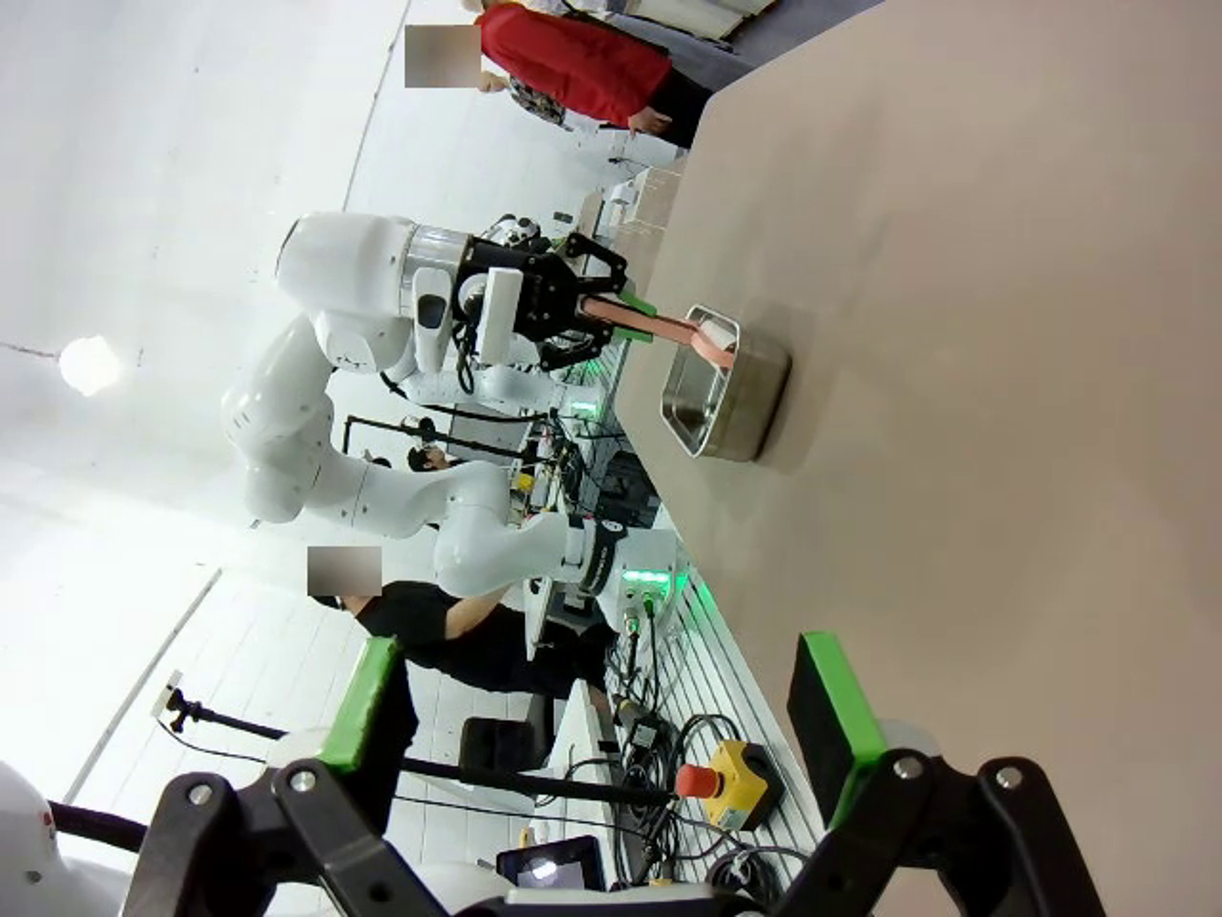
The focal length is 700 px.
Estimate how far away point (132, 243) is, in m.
3.66
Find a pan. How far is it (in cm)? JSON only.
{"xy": [726, 405], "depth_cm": 57.6}
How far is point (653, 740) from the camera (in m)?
1.01
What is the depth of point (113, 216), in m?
3.54
